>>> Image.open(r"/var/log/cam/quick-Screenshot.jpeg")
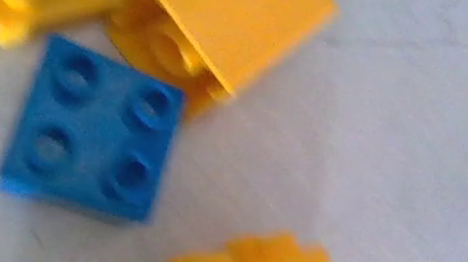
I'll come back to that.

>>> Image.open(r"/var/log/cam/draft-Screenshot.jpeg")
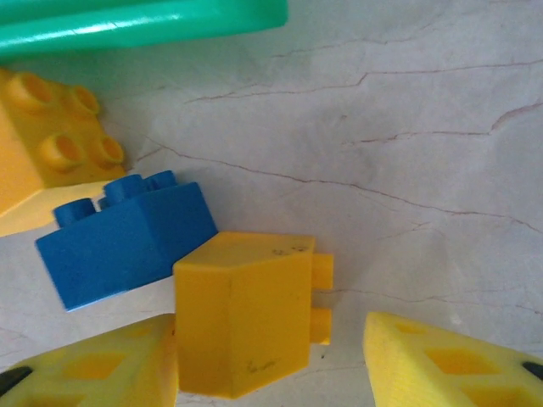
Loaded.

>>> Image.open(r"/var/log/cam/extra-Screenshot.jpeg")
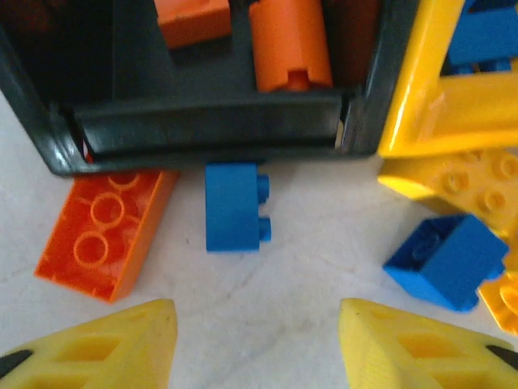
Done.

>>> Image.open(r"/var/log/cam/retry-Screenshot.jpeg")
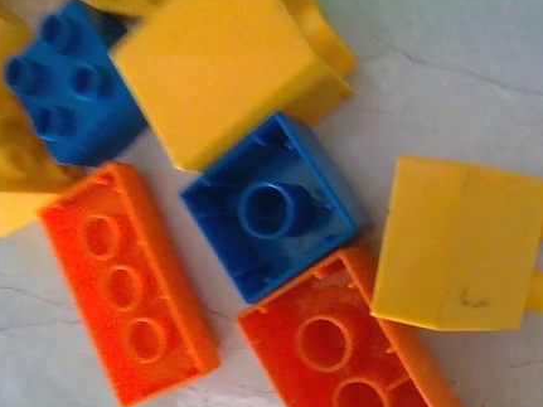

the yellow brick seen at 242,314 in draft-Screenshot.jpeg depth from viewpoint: 7 cm
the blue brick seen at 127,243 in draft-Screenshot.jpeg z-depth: 8 cm
